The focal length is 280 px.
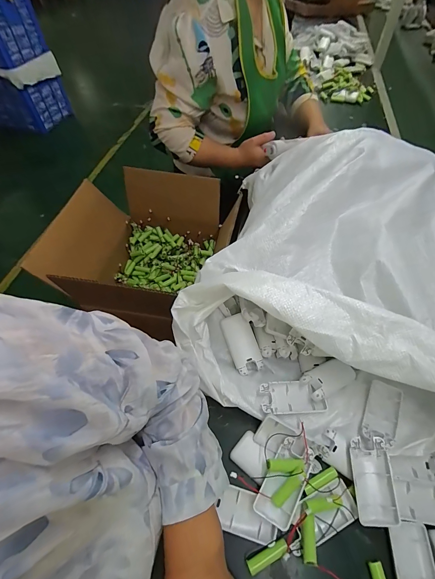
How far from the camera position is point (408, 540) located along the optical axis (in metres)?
0.278

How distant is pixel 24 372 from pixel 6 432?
0.088ft

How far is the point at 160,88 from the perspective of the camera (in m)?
0.732

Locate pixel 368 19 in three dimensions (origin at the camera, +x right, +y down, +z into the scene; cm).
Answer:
(100.2, -172.5, 193.0)

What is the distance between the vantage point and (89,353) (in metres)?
0.215

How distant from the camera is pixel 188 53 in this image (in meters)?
0.678

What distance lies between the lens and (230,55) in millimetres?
711

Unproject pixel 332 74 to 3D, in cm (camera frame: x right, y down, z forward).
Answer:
(46.3, -82.5, 115.3)

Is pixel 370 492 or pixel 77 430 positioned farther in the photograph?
pixel 370 492

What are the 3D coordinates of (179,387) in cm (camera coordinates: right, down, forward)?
(-4.3, 11.9, 31.9)

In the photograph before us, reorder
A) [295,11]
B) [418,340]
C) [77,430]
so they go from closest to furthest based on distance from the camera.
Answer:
1. [77,430]
2. [418,340]
3. [295,11]

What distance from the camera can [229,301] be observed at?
48.2 centimetres

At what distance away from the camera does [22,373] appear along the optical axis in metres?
0.136

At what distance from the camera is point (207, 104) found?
759 millimetres

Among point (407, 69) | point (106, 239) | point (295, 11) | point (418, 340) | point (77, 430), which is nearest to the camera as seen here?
point (77, 430)

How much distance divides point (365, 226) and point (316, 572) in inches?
17.25

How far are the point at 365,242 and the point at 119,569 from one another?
0.444 m

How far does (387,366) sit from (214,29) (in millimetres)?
768

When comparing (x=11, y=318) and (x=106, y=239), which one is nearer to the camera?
(x=11, y=318)

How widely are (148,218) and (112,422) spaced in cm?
74.9

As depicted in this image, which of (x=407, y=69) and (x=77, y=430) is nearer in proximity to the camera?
(x=77, y=430)

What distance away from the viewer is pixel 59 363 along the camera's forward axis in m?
0.181

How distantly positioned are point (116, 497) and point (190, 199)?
0.734 metres
